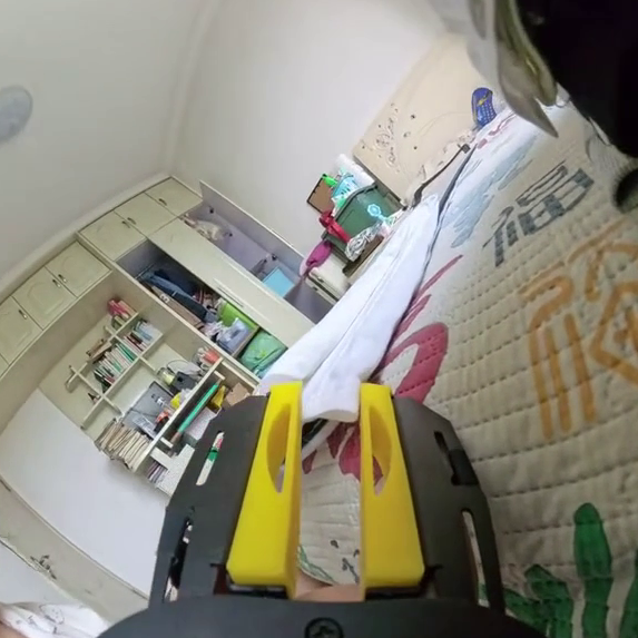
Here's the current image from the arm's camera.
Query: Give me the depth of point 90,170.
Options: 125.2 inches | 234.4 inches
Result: 125.2 inches
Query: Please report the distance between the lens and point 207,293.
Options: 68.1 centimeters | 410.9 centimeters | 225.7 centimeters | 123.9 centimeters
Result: 410.9 centimeters
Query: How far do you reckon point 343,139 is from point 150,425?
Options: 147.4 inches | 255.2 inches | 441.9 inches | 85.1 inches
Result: 147.4 inches
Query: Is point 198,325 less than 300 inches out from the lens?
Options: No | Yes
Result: Yes
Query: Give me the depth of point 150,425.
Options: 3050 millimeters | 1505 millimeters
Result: 3050 millimeters
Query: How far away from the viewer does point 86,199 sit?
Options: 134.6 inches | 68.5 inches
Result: 134.6 inches
